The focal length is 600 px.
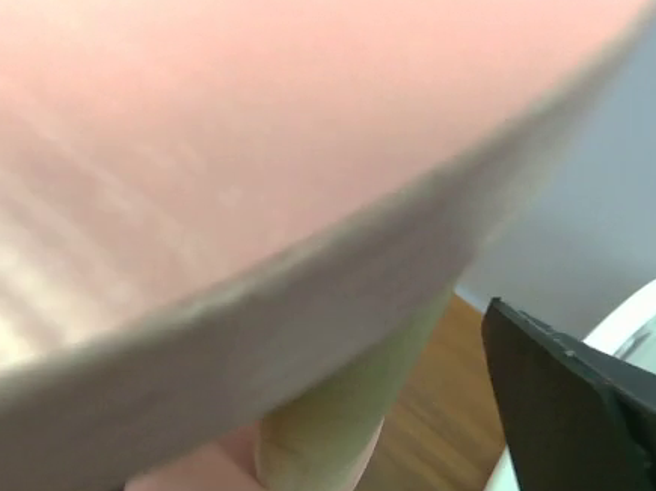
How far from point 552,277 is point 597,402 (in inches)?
12.88

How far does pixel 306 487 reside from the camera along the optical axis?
160mm

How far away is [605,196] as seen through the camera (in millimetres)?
334

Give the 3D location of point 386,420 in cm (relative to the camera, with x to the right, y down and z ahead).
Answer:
(3.8, 11.4, 38.4)

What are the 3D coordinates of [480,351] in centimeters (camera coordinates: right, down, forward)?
(10.7, 7.5, 41.7)

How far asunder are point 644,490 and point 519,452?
0.05 metres

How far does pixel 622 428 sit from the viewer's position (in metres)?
0.08

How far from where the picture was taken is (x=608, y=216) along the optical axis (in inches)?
13.42

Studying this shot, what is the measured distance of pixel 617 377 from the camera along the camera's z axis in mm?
94

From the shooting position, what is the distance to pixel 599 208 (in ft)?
1.12

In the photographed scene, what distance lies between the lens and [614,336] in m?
0.27

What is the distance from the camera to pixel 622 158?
12.33 inches

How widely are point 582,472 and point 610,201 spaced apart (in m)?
0.28

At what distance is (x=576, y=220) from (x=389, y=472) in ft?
0.63

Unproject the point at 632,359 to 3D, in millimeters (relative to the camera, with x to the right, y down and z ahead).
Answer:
(159, 60, 309)

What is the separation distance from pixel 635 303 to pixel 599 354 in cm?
19.3

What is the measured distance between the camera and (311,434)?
0.443ft

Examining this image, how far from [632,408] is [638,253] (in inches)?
11.74
